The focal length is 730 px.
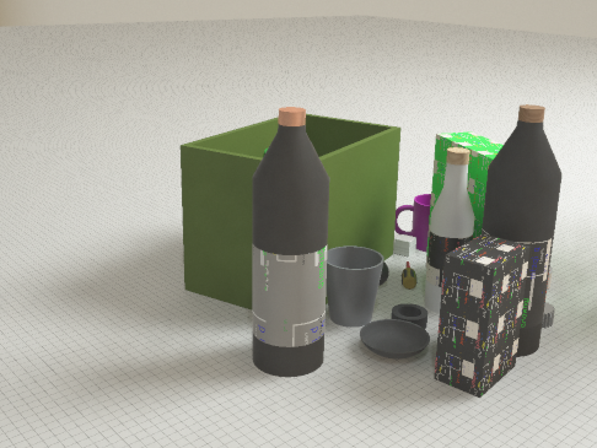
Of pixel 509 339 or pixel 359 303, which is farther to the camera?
pixel 359 303

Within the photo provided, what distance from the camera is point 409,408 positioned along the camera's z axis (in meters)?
0.808

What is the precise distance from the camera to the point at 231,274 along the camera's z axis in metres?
1.029

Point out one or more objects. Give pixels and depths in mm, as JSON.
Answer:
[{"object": "block", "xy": [404, 246], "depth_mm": 1216}, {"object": "bottle", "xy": [448, 224], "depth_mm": 979}, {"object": "bowl", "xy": [394, 338], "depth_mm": 948}]

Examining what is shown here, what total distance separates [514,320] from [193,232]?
0.459m

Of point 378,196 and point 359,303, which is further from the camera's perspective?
point 378,196

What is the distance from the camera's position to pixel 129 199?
4.871 feet

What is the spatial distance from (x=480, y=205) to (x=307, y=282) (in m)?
0.312

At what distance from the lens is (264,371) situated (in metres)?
0.874

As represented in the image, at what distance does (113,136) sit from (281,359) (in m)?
1.297

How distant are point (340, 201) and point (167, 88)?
6.128 ft

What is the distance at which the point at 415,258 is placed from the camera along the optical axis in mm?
1215

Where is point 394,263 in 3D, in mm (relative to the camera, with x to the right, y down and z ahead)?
(159, 65, 1194)

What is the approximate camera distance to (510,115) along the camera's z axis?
7.868 feet

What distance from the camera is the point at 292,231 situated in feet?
2.635

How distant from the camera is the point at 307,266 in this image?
2.700 feet

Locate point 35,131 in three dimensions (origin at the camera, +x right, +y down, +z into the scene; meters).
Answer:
(-0.726, -0.255, 2.029)

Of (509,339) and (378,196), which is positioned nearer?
(509,339)
